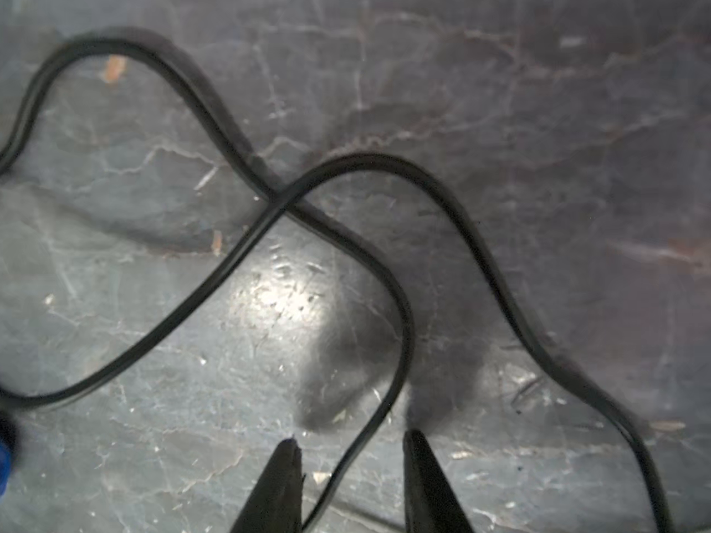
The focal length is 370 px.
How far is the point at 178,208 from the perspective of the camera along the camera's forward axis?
0.085 meters

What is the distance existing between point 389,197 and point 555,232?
1.33 inches

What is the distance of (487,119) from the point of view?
6.9 centimetres

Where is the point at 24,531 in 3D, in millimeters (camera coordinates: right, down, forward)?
(-140, 104, 156)

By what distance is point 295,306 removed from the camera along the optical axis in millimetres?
91

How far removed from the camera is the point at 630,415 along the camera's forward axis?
0.291ft

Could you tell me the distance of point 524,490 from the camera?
0.336 ft

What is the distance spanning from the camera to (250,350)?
0.099m

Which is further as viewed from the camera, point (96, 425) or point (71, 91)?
point (96, 425)

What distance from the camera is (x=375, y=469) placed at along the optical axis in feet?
0.356

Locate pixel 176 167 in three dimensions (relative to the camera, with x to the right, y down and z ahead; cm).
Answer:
(-4.0, -2.1, 8.2)

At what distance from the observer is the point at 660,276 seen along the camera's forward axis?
75 mm

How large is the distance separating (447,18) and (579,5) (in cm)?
2.1

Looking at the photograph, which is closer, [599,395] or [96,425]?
[599,395]

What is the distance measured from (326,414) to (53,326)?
8.2 cm

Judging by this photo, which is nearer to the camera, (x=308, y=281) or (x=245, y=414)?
(x=308, y=281)

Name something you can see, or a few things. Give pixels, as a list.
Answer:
- black cable (407, 340)

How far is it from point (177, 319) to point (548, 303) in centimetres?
8.2
